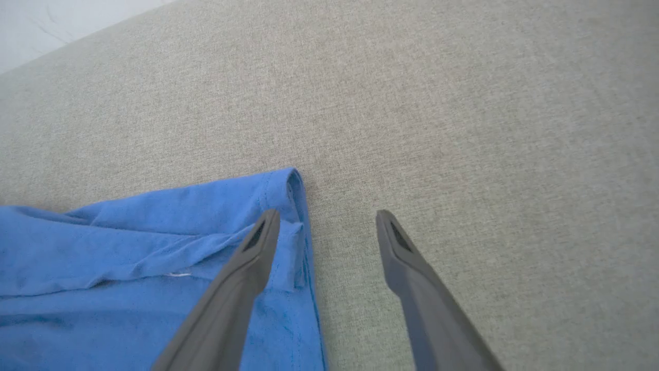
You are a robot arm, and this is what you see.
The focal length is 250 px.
Operator: depth of point (480, 258)
In centimeters, please.
Robot: 14.1cm
Operator: Camera distance of point (288, 270)? In centimeters, please.
Robot: 13.5cm
Operator: Estimate, in the real 3D scene, the distance from point (435, 180) to point (242, 277). In centimeters, please.
Robot: 12.6cm
Operator: What's the depth to point (360, 153)? In centimeters, please.
Robot: 16.7cm
Operator: Point (288, 270) from point (480, 258), distance? In centimeters, please.
Robot: 10.7cm
Operator: depth of point (401, 28)
In centimeters, please.
Robot: 20.6cm
